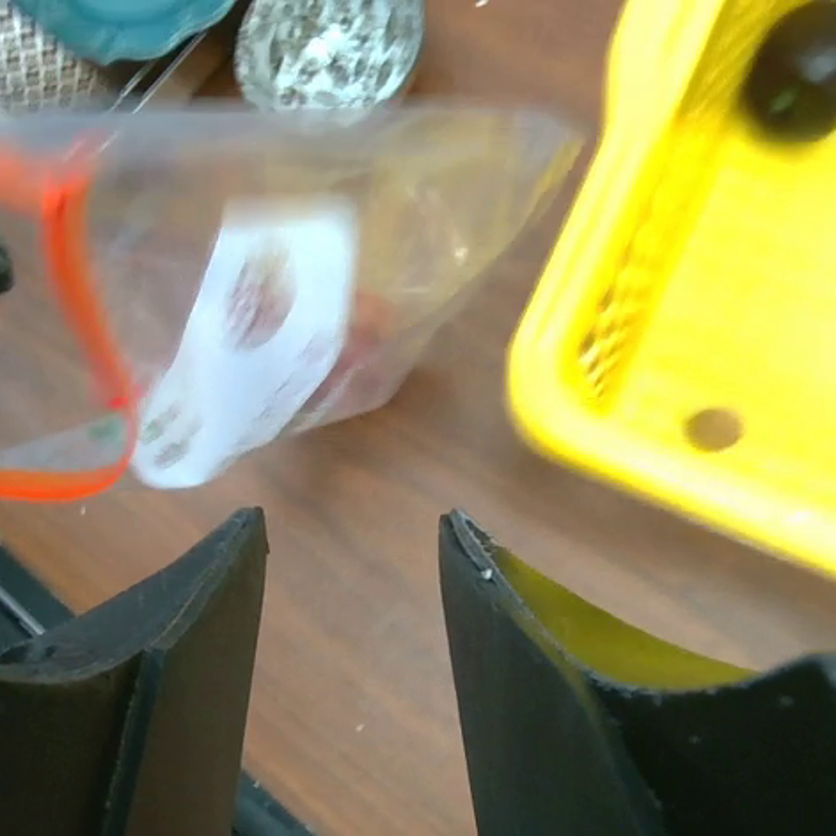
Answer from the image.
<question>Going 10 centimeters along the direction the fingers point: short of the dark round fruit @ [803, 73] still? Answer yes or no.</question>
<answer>yes</answer>
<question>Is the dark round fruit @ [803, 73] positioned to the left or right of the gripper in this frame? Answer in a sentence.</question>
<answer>With the gripper as reference, the dark round fruit @ [803, 73] sits to the right.</answer>
